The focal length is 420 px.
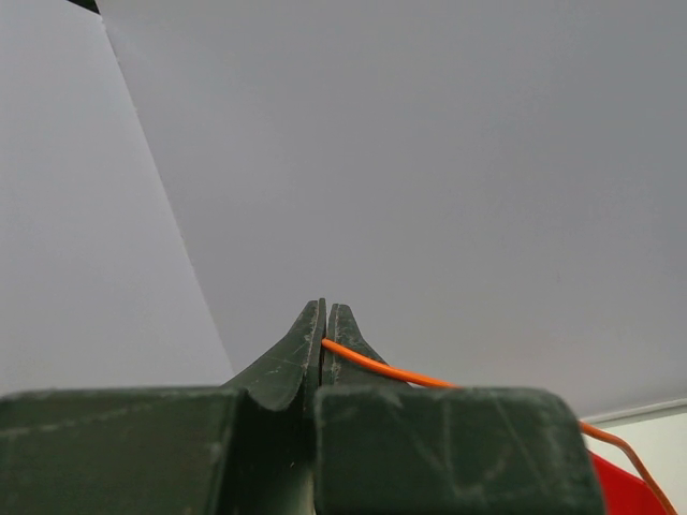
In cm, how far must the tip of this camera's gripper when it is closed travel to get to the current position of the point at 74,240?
46.1

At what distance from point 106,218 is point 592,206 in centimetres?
76.7

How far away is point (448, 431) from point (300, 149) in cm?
68.6

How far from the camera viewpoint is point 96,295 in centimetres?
49.9

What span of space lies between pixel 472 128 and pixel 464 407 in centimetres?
70.9

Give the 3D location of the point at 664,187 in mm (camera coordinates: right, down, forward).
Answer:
(551, -132, 719)

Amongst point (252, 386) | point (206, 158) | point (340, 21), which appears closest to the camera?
point (252, 386)

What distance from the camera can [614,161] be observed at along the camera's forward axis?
2.295ft

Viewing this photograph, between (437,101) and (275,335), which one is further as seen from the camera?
(275,335)

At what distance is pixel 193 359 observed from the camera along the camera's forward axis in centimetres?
68.7

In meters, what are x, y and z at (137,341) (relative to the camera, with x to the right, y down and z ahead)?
(-0.278, 0.104, 0.556)

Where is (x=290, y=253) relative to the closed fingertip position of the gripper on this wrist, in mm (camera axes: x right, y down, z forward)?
(-93, -34, 594)

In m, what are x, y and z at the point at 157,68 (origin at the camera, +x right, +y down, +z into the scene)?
(-0.292, -0.301, 0.642)

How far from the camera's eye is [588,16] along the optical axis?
621mm

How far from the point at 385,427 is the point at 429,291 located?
76.1 cm

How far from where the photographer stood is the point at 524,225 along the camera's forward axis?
2.417 ft

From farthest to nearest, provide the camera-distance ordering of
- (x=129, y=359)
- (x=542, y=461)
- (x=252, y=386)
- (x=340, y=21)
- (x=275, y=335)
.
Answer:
(x=275, y=335)
(x=340, y=21)
(x=129, y=359)
(x=252, y=386)
(x=542, y=461)

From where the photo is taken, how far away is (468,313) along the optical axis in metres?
0.796

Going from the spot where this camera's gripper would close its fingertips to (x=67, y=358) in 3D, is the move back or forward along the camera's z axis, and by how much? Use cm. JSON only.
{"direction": "forward", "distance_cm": 28.2}

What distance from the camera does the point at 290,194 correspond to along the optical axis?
70.8 centimetres

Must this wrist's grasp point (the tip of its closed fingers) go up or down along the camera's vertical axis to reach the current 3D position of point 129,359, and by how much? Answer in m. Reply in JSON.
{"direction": "down", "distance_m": 0.106}

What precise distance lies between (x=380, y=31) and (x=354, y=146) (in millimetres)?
172

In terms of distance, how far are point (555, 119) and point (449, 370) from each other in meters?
0.494

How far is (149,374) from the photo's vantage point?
0.563 meters

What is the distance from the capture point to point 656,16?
624mm

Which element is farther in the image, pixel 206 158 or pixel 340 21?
pixel 206 158

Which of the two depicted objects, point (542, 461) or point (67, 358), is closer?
point (542, 461)
